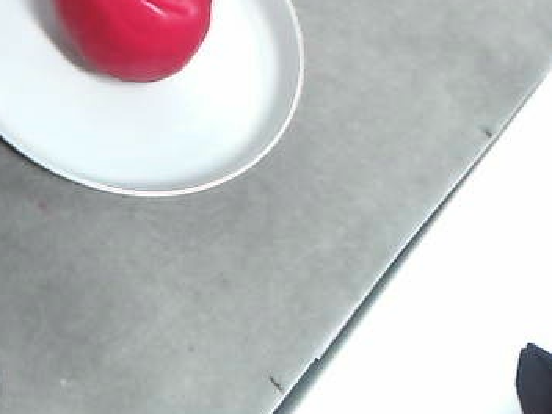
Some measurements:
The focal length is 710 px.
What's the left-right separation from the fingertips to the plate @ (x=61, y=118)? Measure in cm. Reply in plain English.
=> It comes to 9.8 centimetres left.
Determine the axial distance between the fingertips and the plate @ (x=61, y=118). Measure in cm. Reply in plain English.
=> Looks like 23.6 centimetres.
